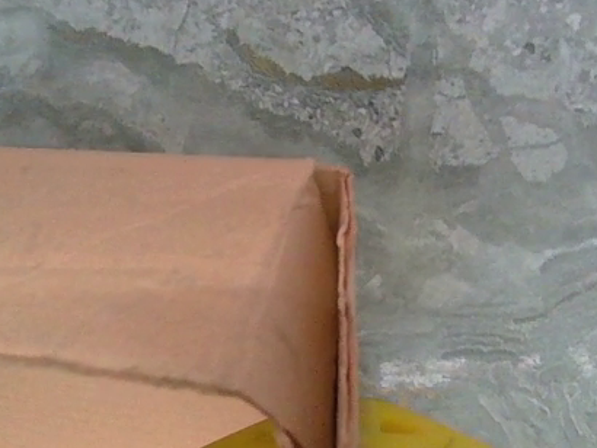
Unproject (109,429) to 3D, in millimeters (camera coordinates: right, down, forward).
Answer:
(-44, 48, 134)

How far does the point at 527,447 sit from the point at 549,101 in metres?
0.085

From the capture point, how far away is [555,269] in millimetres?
128

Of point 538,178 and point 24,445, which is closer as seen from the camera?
point 538,178

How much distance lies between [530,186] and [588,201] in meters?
0.013

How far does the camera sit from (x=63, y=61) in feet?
0.438

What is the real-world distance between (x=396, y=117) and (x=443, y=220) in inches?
1.02

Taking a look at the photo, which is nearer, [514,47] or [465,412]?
[514,47]

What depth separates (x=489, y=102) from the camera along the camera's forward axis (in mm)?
121

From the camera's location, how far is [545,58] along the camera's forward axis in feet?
0.386

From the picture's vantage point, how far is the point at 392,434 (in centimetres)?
7.9

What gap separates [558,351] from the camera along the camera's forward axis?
13.2 centimetres

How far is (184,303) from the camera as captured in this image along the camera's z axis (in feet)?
0.237

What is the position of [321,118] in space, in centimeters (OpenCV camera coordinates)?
(0.5, -2.4, 12.8)

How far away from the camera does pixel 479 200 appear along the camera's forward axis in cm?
12.7

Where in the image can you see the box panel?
(79,255)

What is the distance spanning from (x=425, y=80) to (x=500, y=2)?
22 mm
